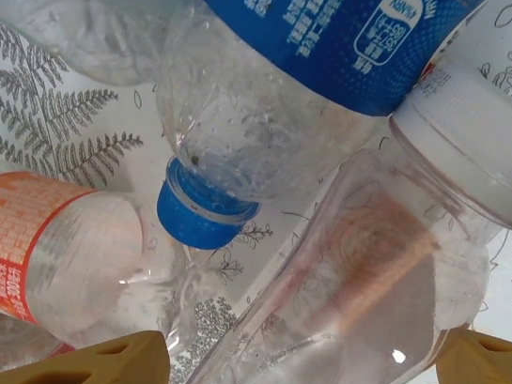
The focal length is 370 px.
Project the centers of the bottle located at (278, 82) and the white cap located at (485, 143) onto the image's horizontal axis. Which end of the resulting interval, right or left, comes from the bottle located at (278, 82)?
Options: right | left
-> left
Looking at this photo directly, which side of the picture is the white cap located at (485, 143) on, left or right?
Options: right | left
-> right
